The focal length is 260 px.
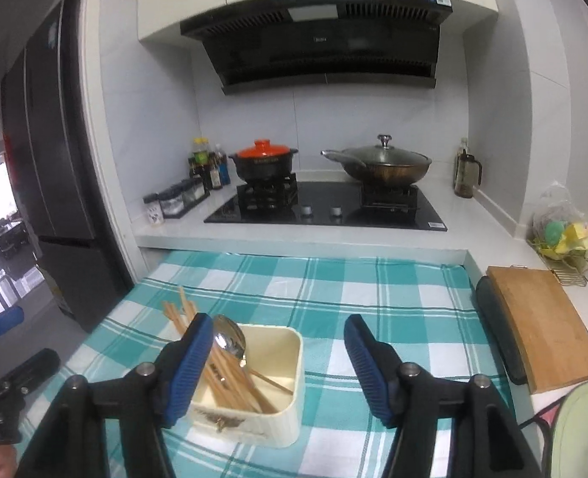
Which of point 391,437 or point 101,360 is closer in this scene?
point 391,437

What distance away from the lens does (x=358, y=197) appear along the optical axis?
2.949ft

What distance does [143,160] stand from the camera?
796 mm

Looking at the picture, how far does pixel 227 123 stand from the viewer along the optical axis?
1113mm

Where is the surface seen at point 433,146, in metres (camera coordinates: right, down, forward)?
(0.609, -0.400, 0.964)

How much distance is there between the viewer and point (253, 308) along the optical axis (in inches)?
20.62

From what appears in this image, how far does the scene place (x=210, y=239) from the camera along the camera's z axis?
71.6 cm

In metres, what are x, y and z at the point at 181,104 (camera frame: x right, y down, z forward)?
(-0.487, -0.606, 0.968)

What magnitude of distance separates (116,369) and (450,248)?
79.2cm

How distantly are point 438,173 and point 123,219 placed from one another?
1266 mm

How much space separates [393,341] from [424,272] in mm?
235

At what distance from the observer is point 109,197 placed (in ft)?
2.165

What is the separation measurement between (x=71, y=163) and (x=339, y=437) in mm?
1061

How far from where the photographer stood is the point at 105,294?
925mm

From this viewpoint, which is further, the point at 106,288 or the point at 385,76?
the point at 106,288

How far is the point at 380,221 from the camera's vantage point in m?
0.720
